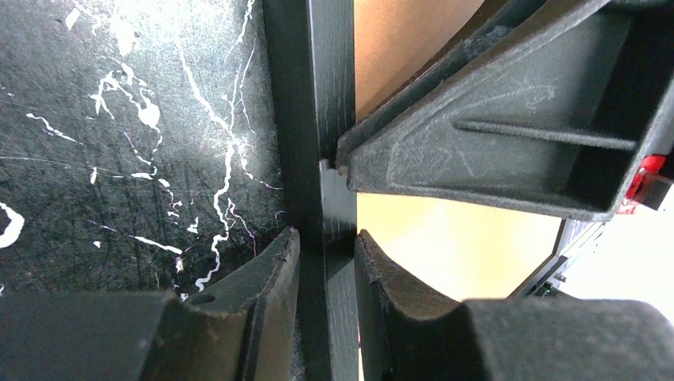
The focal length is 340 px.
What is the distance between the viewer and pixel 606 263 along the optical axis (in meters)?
0.662

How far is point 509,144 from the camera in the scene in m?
0.105

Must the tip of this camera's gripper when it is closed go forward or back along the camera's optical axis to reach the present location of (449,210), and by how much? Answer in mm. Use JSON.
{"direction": "forward", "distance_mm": 61}

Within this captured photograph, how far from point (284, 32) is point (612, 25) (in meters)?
0.093

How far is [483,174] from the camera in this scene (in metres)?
0.109

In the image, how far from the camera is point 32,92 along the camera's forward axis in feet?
0.277

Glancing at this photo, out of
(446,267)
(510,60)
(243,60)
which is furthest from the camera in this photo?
(446,267)

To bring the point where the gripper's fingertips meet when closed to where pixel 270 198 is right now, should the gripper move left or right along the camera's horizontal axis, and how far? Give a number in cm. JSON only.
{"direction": "left", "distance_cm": 2.2}

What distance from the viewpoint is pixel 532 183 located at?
0.368 ft

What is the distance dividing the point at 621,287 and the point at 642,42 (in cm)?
76.8

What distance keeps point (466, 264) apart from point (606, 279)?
0.615 metres

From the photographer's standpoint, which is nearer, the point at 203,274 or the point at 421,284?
the point at 421,284

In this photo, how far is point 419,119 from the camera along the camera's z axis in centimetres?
9.7

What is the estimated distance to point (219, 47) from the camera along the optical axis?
0.358ft

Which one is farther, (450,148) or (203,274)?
(203,274)

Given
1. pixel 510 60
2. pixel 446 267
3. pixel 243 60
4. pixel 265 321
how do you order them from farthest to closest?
pixel 446 267, pixel 243 60, pixel 510 60, pixel 265 321

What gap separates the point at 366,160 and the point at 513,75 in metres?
0.047

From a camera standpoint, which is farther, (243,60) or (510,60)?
(243,60)

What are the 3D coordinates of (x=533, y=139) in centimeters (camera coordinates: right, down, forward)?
(6.3, -1.7, 10.5)

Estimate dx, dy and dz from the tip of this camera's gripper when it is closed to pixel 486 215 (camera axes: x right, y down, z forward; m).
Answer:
(0.115, -0.002, 0.099)

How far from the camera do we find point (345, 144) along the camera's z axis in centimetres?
11.9

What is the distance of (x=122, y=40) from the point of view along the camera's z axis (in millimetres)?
93

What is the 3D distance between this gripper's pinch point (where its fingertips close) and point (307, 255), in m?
0.012

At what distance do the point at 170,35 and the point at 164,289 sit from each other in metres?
0.086

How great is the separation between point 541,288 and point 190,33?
516 mm

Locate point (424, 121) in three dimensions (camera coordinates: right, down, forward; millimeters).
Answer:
(27, -21, 98)

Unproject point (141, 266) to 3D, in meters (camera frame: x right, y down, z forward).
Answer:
(-0.065, 0.025, 0.116)
